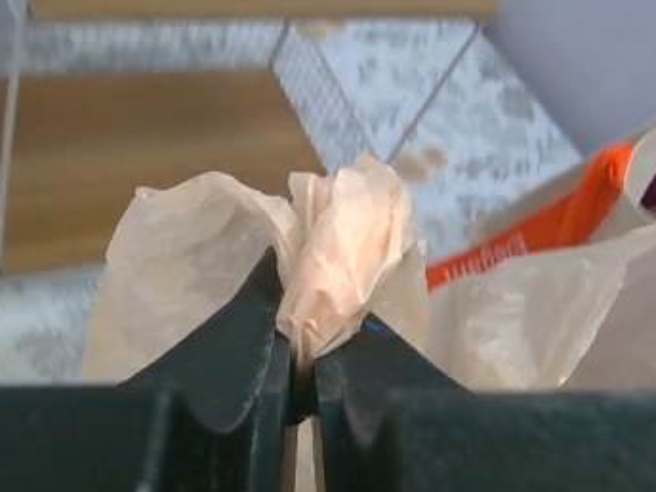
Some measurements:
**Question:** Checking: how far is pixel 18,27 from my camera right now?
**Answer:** 13.2 in

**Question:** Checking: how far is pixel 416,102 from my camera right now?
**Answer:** 31.8 in

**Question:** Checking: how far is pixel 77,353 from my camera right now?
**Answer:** 20.0 in

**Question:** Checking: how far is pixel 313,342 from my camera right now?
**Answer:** 3.7 in

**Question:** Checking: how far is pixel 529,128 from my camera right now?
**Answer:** 33.7 in

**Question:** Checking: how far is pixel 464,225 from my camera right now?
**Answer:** 28.5 in

